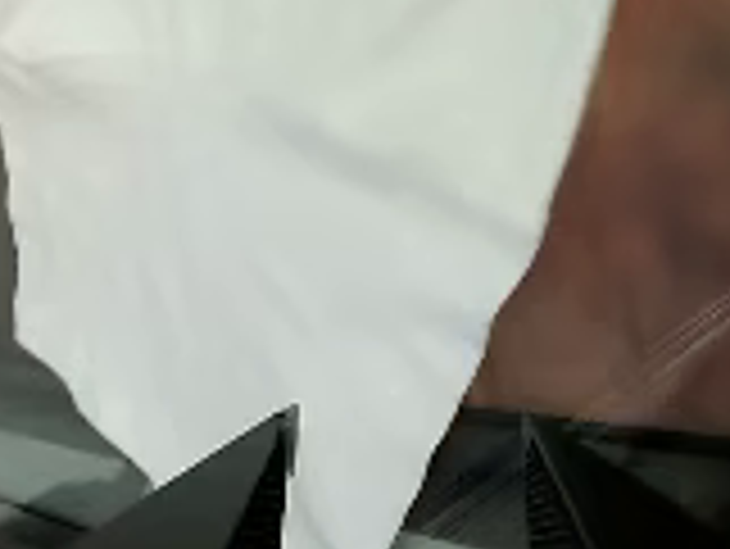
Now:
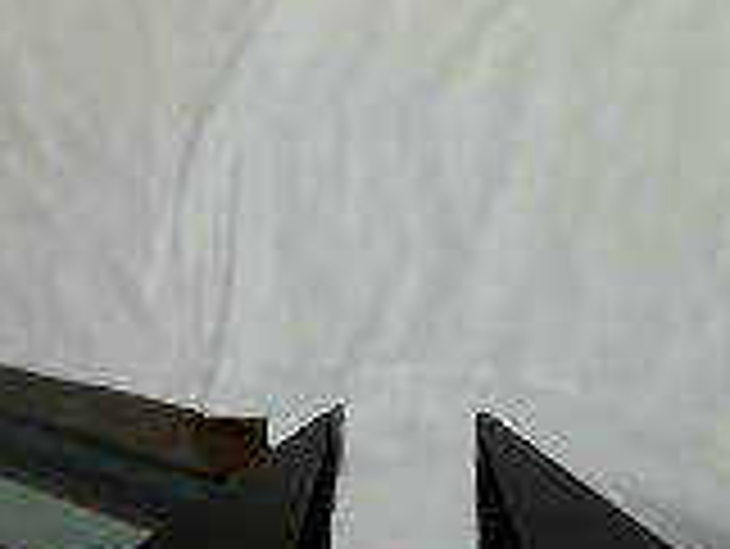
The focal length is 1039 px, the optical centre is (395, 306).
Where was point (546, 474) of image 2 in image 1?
on the gripper
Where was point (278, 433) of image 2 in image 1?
[184, 318]
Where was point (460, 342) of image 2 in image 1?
[321, 128]
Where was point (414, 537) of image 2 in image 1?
[368, 412]
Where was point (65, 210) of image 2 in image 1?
out of view
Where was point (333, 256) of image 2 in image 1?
[142, 62]
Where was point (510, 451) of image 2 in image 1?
on the gripper
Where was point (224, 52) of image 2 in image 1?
out of view
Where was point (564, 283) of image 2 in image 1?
out of view
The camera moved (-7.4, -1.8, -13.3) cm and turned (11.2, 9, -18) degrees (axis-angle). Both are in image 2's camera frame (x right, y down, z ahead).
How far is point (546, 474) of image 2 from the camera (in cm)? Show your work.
In image 1: it moves with the camera, so can't triangulate
Depth by eye ~ 16.6 cm
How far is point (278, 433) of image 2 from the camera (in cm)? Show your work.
In image 1: (184, 318)
Lens distortion: small
Corrected for the turn = (184, 318) rotated by (-11.2, -9, 18) degrees = (-21, 429)
Disparity in x = -21 - 278 = -299 px
Pixels from centre = -21 - 395 = -416 px
Depth = (focal length * move right - pixels from centre * move ahead) / disparity = (1039 * (-7.4) - (-416) * (-13.3)) / (-299) = (-7688.6 - 5532.8) / (-299) = -13221.4 / (-299) = 44.2 cm
